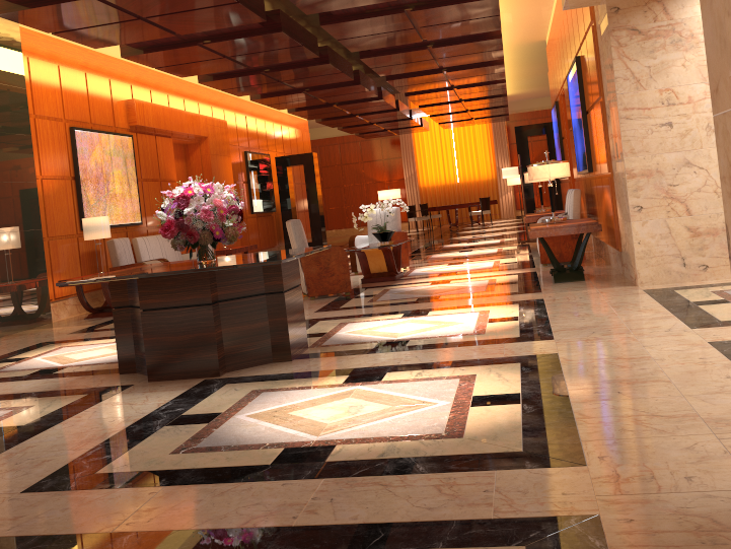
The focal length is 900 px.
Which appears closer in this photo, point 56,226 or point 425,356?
point 425,356

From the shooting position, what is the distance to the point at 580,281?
946 cm

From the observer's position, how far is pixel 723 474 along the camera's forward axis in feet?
10.3

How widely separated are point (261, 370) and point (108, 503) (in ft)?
8.68

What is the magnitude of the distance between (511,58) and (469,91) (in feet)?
8.10

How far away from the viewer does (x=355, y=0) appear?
968cm

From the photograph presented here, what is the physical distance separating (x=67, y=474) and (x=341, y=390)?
170cm

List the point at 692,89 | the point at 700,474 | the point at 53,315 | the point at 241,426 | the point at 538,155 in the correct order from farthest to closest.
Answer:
the point at 538,155 > the point at 53,315 > the point at 692,89 > the point at 241,426 > the point at 700,474

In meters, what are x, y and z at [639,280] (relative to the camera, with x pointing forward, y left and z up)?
(8.50, -2.53, -0.05)

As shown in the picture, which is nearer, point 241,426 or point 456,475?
point 456,475

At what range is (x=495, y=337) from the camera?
6.48 m

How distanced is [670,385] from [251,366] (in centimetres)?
291

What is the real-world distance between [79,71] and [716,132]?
11.3 meters

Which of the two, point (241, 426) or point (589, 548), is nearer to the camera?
point (589, 548)

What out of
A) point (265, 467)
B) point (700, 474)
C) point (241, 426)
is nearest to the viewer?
point (700, 474)

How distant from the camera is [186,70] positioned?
12796 mm

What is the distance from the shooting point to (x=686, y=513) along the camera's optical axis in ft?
9.24

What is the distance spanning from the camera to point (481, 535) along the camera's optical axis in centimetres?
281

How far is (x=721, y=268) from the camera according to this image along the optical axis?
27.5 feet

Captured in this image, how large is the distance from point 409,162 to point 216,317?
2755 cm

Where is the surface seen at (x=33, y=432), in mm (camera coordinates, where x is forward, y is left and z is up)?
(4913, 1816, -865)

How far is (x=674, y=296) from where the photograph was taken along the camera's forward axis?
7.57 metres

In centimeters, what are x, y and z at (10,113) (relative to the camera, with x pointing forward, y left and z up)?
(1067, 433, 196)
